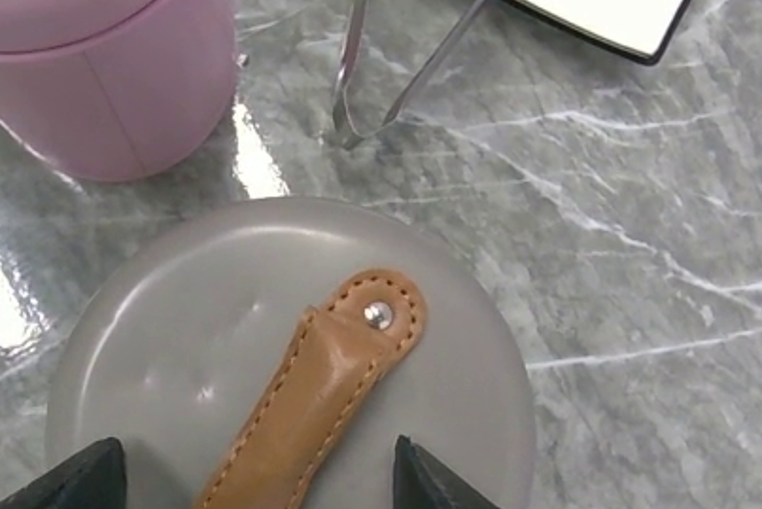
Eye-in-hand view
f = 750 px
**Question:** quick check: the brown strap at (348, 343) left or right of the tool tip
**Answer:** Right, that's it.

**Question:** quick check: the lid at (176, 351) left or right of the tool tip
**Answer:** Left, that's it.

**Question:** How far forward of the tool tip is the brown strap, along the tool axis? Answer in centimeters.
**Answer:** Still 1.4 centimetres.

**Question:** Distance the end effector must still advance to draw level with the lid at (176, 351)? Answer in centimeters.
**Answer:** 1.9 centimetres.

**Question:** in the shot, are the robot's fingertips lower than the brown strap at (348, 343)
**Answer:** Yes.

